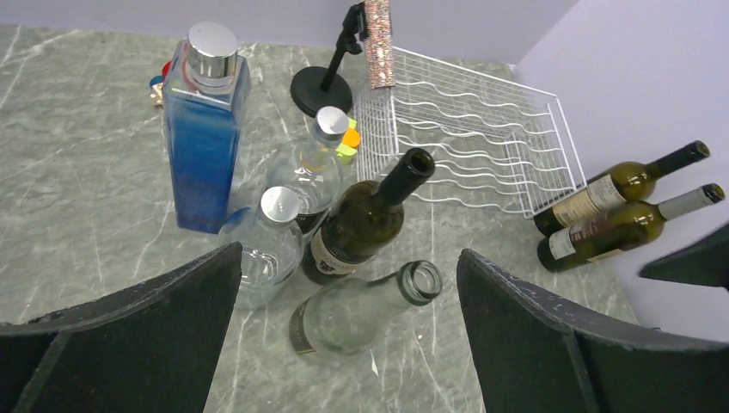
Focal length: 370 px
After giving the photo a quarter turn to the right, is the gripper above or below the silver cap at pixel (213, 42)? below
A stop to keep the silver cap at pixel (213, 42) from being shoved away by the gripper should go on which side of the silver cap at pixel (213, 42), left or right, in the camera's view? left
